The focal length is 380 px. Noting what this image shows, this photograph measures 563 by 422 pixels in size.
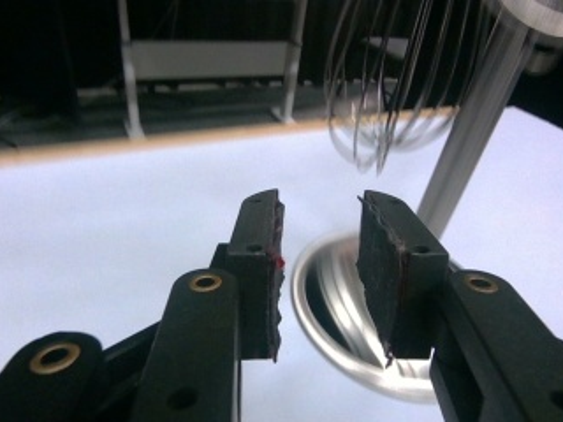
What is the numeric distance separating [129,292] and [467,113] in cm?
22.4

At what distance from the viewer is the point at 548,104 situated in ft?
3.940

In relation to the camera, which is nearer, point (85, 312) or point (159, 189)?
point (85, 312)

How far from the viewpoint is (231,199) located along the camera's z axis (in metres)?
0.344

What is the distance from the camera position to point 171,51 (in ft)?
5.037

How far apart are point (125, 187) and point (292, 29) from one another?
155.5cm

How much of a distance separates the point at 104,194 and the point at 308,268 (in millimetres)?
186

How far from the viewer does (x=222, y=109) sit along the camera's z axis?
77.17 inches

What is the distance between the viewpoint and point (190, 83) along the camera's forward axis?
208.3cm

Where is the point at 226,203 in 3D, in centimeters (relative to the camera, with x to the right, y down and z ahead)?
(-4.9, -0.7, 34.0)

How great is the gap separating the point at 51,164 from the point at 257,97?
73.90 inches

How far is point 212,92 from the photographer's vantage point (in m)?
2.128

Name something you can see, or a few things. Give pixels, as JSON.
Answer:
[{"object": "whisk wires", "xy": [387, 80]}]

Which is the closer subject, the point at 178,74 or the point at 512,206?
the point at 512,206

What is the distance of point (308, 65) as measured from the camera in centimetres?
223.6

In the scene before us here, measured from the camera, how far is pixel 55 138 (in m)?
1.573

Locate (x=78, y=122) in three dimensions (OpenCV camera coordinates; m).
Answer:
(-0.899, -0.393, 1.689)
